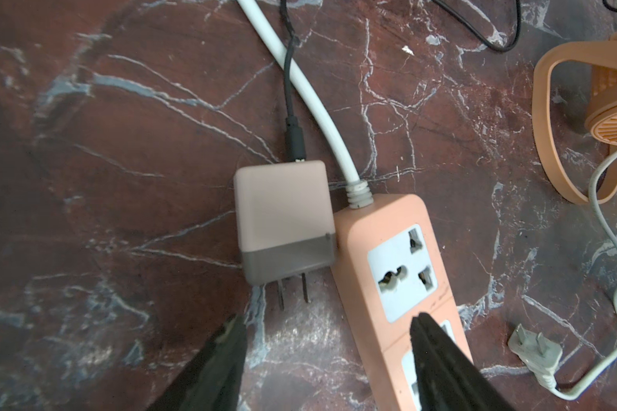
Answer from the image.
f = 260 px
If a sonar at the camera pinged, whose echo would come back first, the white plug or the pink charger?
The pink charger
Which of the white plug or the pink charger would a right-to-left scan of the image pass over first?
The white plug
If this photo were printed on clear film and viewed from the back, would the pink charger be on the left or right of the white plug?
Right
Pulled directly away from the camera, would the pink charger lead the way ahead of the white plug?
No
